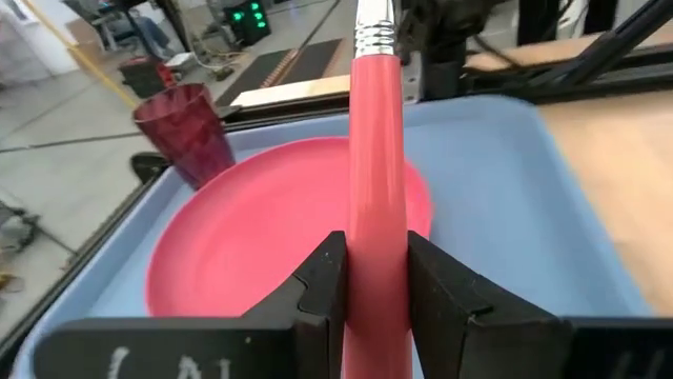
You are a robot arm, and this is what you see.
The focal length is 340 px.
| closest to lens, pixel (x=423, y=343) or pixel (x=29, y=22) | Pixel (x=423, y=343). |
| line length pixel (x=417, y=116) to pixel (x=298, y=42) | 3.9 m. |
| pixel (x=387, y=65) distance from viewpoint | 0.1 m. |
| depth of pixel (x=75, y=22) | 4.1 m. |
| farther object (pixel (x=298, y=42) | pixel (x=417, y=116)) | Pixel (x=298, y=42). |
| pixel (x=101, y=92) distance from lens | 4.3 m. |
